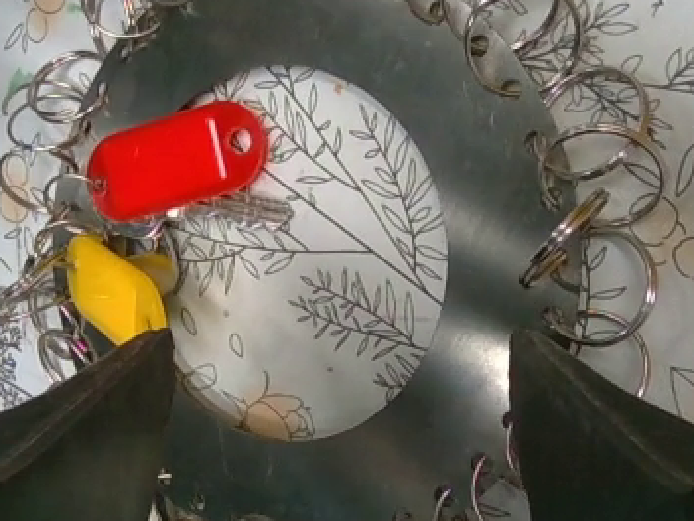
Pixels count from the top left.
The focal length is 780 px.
Question: To place a caption next to the yellow-tagged key at (115, 297) outside the gap between the yellow-tagged key at (115, 297) and the gripper, should it sit to the left or right of the yellow-tagged key at (115, 297)?
Answer: Left

Question: If a conveyor moved the yellow-tagged key at (115, 297) sideways until it reached the gripper, would it carry the yellow-tagged key at (115, 297) right or left in the camera image?
Answer: Right

Question: After a quarter turn clockwise of the image, which of the red-tagged key at (198, 154) or the yellow-tagged key at (115, 297) lies closer to the left edge?
Answer: The yellow-tagged key

